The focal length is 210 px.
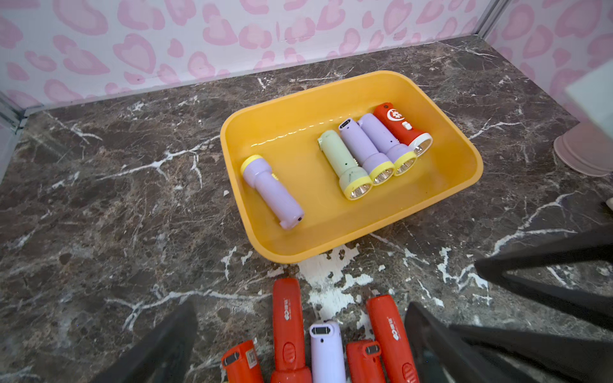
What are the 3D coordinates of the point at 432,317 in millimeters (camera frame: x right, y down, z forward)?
(49, 45, 80)

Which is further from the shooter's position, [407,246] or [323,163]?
[323,163]

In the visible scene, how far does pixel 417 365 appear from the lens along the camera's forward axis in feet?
0.280

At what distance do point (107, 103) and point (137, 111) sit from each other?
7.6 centimetres

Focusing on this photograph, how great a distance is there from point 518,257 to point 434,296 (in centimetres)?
18.5

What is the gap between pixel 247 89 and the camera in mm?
483

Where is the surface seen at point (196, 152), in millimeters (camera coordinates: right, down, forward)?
(-191, -64, 399)

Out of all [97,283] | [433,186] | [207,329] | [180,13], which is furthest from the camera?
[180,13]

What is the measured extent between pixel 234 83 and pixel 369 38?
1.211ft

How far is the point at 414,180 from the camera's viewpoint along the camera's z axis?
0.373 m

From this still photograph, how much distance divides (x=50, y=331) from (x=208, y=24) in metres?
0.533

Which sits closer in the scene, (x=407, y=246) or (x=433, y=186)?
(x=407, y=246)

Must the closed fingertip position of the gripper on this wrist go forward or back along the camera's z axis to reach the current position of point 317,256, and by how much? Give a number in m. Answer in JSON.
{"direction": "forward", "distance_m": 0.220}

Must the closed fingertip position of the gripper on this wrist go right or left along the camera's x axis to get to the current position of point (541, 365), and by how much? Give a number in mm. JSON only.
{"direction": "right", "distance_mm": 105}

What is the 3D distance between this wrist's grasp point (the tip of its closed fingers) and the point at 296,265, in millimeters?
220

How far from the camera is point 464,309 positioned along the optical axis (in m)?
0.286

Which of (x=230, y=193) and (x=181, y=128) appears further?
(x=181, y=128)

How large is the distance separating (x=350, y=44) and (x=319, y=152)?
0.350m

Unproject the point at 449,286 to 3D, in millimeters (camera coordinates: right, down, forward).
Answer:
(208, 126, 299)

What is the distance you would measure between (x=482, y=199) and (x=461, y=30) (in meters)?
0.536

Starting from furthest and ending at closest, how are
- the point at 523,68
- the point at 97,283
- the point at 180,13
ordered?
the point at 523,68
the point at 180,13
the point at 97,283

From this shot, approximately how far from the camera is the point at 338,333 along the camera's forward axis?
0.802 feet

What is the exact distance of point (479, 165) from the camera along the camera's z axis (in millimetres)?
303

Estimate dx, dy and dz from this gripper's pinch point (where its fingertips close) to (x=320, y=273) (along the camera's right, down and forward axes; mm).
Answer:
(29, 60, 209)

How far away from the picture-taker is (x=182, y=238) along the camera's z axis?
0.325 m

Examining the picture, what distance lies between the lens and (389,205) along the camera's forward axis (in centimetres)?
35.0

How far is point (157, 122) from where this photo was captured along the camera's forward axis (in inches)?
17.04
